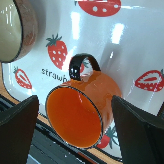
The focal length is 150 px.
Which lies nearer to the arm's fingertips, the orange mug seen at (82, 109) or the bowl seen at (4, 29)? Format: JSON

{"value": "orange mug"}

